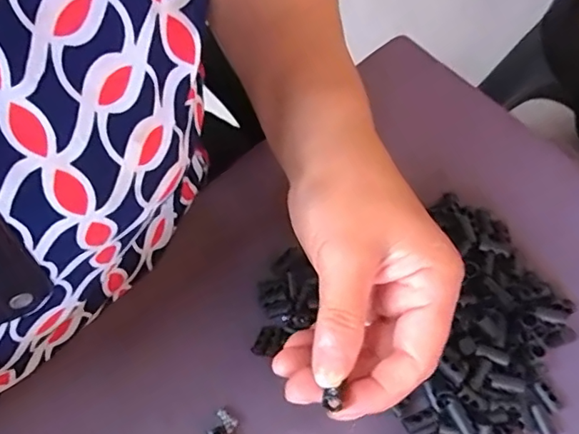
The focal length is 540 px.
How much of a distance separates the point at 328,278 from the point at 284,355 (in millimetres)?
47

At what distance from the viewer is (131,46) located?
0.206m

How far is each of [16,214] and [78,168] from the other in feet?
0.096

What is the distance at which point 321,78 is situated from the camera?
278 millimetres

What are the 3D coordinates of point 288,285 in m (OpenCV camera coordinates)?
(-0.001, 0.041, 0.323)

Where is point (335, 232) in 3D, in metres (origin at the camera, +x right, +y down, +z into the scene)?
(0.019, 0.007, 0.235)

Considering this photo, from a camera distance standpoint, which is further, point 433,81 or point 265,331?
point 433,81

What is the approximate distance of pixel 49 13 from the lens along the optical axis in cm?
18.6

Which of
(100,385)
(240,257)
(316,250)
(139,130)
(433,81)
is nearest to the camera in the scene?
(139,130)

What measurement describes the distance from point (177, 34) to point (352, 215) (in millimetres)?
105

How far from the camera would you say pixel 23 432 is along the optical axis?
27.6 centimetres

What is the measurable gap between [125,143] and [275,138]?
10.8cm

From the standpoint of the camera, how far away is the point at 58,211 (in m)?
0.204

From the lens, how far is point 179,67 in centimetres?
22.8

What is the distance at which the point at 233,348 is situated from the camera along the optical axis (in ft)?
1.015

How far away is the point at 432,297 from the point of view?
0.772 feet

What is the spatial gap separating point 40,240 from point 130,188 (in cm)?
4.2

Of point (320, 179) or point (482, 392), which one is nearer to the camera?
point (320, 179)

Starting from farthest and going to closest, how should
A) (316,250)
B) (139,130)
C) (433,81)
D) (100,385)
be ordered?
(433,81)
(100,385)
(316,250)
(139,130)

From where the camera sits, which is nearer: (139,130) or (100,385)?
(139,130)

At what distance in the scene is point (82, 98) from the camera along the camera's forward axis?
7.84 inches

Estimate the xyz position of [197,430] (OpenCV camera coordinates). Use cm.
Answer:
(-5.1, 11.9, 29.0)
